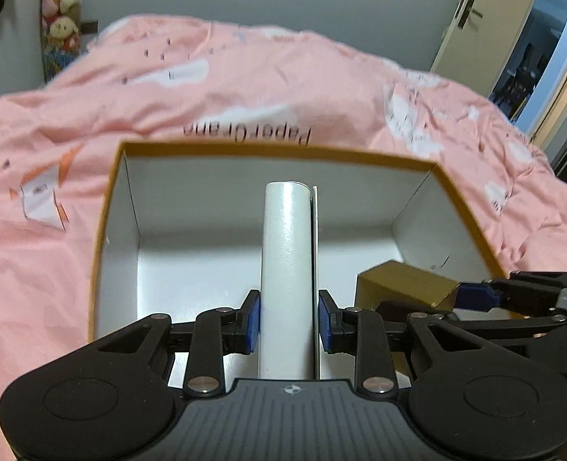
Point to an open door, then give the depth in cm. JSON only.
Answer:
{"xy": [489, 26], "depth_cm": 134.2}

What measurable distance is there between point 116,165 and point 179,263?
119mm

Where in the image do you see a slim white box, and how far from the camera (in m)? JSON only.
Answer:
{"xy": [286, 263], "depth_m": 0.143}

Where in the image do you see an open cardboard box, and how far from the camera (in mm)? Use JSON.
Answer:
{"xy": [274, 150], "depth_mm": 228}

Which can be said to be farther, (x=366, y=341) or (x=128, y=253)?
(x=128, y=253)

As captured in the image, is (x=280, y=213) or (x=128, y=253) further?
(x=128, y=253)

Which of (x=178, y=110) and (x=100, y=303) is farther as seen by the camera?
(x=178, y=110)

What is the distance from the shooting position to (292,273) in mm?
142

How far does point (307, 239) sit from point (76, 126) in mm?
326

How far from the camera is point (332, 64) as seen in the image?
444 millimetres

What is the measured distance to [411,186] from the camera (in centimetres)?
30.1

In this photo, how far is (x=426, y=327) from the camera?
0.277 ft

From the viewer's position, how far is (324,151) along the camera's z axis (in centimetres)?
24.0

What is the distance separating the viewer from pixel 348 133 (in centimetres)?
41.1

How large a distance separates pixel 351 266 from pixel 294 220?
0.18m

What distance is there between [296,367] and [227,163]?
0.524 feet

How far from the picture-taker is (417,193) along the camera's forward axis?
30.6 cm

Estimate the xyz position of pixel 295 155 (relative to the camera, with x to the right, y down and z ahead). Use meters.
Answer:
(0.009, -0.061, 0.237)

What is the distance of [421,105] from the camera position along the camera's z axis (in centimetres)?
64.6

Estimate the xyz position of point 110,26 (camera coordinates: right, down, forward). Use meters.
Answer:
(-0.514, -0.591, 0.607)
